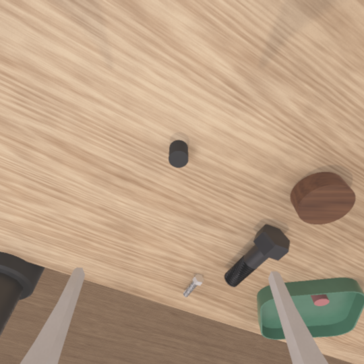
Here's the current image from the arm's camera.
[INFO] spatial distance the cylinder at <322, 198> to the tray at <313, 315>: 10.6in
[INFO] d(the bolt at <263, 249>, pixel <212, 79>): 6.9in
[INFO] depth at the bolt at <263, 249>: 10.4in
